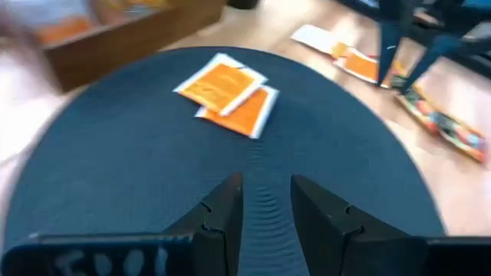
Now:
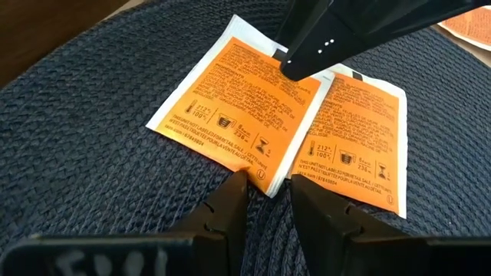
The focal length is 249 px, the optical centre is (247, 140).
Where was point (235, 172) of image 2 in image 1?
moved
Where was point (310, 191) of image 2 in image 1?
on the gripper
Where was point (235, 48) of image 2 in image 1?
[221, 72]
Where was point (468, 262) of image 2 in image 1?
on the gripper
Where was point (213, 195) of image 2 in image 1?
on the gripper
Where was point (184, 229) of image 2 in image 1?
on the gripper
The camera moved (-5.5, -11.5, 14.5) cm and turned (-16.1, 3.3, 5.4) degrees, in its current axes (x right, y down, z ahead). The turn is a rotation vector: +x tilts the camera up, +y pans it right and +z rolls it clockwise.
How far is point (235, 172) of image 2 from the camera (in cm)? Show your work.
In image 1: it moved, so can't triangulate
Estimated depth ≈ 9.8 cm
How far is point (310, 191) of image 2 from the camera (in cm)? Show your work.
In image 1: it moves with the camera, so can't triangulate
Estimated depth ≈ 8.8 cm
